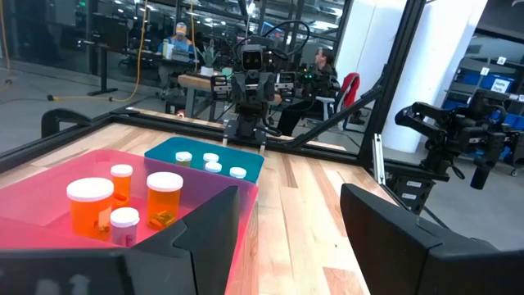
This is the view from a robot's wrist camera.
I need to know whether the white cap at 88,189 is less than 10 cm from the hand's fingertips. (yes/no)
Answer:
No.
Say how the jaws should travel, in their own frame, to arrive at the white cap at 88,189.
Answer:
20.9 cm to the left, 8.7 cm down, 16.6 cm forward.
